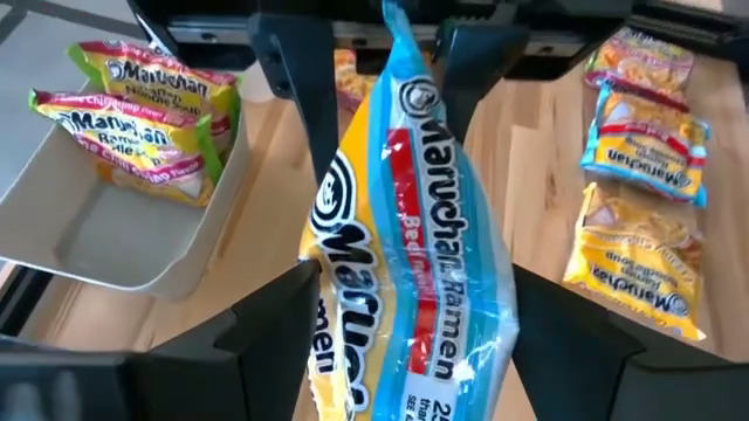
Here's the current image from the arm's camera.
Measure how far the pale bin at (x=142, y=250) is from the gripper's fingertips. About 33.7 cm.
